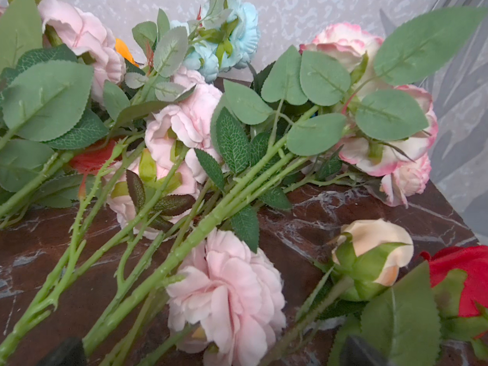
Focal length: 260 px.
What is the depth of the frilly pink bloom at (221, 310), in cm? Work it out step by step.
True span ≈ 6.6 cm
Edges: (187, 352), (266, 256)
Apparent span = √((266 − 187)² + (352 − 256)²) = 124 px
Distance from the camera = focal length × true span ÷ apparent span = 260 × 6.6 ÷ 124 = 13.8 cm
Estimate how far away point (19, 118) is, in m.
0.143
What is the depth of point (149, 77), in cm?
21.8
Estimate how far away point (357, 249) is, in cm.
17.7
